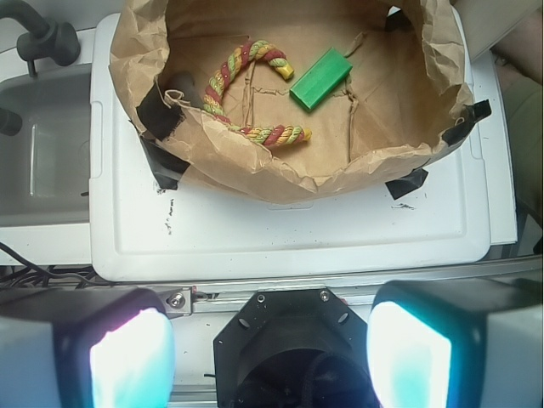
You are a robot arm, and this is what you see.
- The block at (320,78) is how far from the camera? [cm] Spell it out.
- Twenty-seven centimetres
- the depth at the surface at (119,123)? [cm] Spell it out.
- Twenty-nine centimetres
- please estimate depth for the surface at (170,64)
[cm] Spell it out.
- Twenty-eight centimetres
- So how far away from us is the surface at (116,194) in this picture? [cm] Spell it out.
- Twenty-eight centimetres
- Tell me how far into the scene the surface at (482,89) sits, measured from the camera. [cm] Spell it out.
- Twenty-eight centimetres
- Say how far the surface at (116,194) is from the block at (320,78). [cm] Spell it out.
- Twenty-four centimetres
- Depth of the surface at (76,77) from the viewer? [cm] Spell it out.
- Thirty centimetres
